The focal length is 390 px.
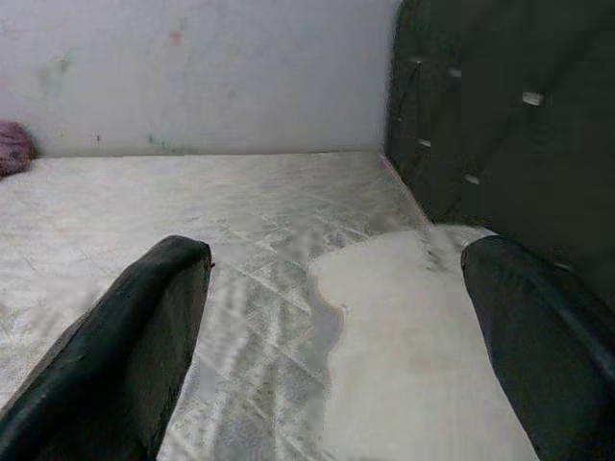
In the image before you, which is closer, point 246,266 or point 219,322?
point 219,322

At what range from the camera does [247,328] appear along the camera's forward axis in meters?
0.646

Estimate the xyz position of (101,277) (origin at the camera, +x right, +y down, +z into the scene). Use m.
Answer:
(-0.410, 0.098, 0.764)

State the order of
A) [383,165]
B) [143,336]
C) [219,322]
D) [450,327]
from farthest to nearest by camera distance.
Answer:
[383,165] → [219,322] → [450,327] → [143,336]

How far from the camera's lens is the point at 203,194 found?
1.084 metres

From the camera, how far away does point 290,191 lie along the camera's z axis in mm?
1098

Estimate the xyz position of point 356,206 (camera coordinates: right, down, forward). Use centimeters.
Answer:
(11.7, -5.5, 101.6)

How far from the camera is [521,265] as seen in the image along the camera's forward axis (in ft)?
0.266

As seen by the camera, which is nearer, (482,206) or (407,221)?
(482,206)

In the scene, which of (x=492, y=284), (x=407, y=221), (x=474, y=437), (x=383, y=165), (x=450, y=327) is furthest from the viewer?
(x=383, y=165)

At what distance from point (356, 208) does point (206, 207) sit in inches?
15.24

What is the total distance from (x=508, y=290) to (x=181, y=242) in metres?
0.074

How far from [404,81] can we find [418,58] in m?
0.121

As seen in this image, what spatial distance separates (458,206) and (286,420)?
50.9 centimetres

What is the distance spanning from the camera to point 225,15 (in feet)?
3.875

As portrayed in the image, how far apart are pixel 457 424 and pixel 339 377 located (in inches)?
5.33

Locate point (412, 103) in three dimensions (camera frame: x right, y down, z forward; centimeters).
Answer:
(26.8, -32.6, 102.9)

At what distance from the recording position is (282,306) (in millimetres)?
693

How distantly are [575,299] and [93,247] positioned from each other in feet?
3.106

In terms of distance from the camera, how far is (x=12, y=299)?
0.713 metres

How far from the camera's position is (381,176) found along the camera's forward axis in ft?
3.840

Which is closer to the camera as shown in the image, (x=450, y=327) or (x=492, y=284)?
(x=492, y=284)

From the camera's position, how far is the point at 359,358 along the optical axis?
0.430 metres
